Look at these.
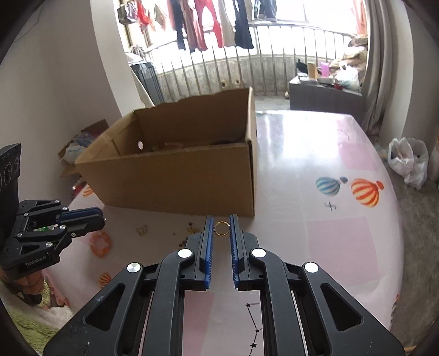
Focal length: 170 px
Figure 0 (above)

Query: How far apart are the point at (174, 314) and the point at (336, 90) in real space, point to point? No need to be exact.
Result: around 1.26 meters
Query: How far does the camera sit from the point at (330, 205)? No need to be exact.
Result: around 0.20 meters
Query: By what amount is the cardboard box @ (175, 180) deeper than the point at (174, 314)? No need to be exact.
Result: around 0.14 meters
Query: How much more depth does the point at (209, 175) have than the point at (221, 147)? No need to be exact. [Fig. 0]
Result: around 0.03 meters
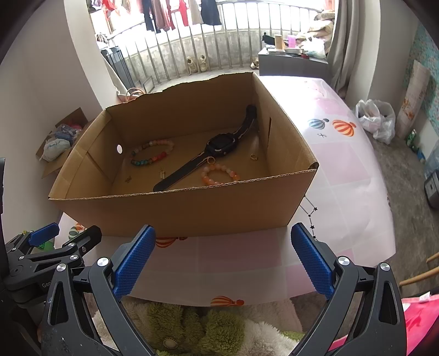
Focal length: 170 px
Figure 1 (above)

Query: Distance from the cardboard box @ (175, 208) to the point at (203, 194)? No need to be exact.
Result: around 0.04 meters
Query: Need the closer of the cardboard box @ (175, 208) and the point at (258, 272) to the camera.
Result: the cardboard box @ (175, 208)
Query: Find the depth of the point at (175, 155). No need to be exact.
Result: around 0.31 meters
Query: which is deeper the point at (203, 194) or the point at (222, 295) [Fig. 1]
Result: the point at (222, 295)
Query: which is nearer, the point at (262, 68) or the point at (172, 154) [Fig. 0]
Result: the point at (172, 154)
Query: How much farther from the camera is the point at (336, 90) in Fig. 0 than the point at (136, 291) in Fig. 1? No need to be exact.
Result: 0.64 meters
